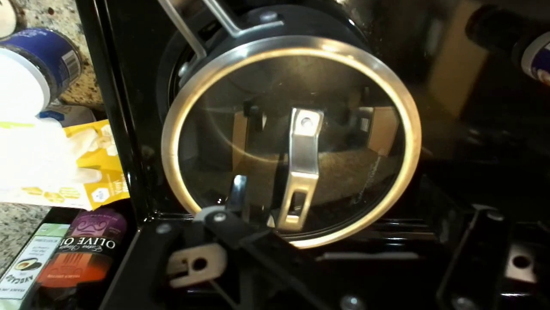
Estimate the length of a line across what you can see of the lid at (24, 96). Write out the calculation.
Physical size ≈ 5.8 cm
Edge pixels: (24, 58), (24, 118)
Size in pixels = 118 − 58 = 60 px
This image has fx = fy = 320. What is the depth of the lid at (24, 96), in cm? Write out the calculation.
Depth = focal length × physical size ÷ size in pixels = 320 × 5.8 ÷ 60 = 30.9 cm
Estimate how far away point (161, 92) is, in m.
0.319
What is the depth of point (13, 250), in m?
0.505
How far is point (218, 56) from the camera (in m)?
0.176
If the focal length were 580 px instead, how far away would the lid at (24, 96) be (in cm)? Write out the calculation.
Depth = focal length × physical size ÷ size in pixels = 580 × 5.8 ÷ 60 = 56.1 cm
